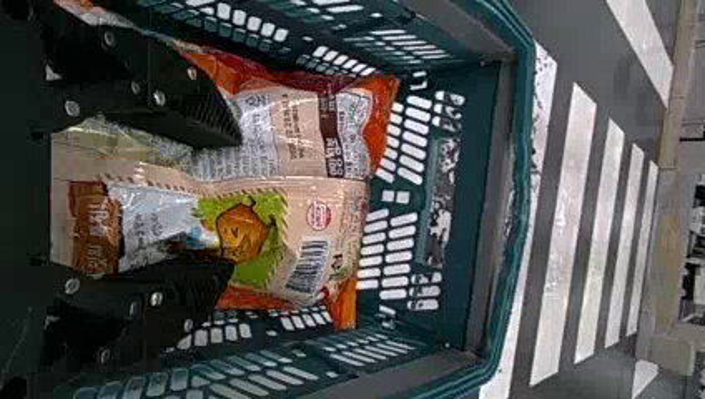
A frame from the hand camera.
1. Compute the norm of the vector from the point at column 616, row 39 to the point at column 596, row 155. Report lengths in feet. Number only.
3.3
2. What is the true 3D distance from the point at column 567, row 24 to the point at column 640, row 168? Report lengths in feet. Number only.
7.9
3. Need depth of the point at column 616, row 39 from the camera. Report lengths in feet. Number only.
9.8
4. What's the distance from my viewpoint to the point at column 596, row 155? Report lengths in feet. Number only.
9.6
5. How far do you reckon the point at column 607, row 291 is from the point at column 557, row 240? Report lengths in feet. Number only.
5.0
